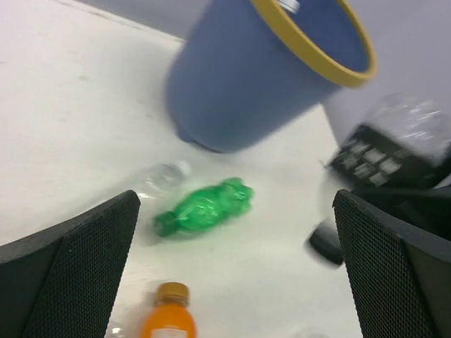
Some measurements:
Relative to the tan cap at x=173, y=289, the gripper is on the right.
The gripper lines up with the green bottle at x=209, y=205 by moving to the left.
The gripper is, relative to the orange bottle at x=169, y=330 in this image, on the right.
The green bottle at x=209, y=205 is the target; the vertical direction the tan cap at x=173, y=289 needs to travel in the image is up.
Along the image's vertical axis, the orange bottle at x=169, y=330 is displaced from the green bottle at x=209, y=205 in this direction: down.
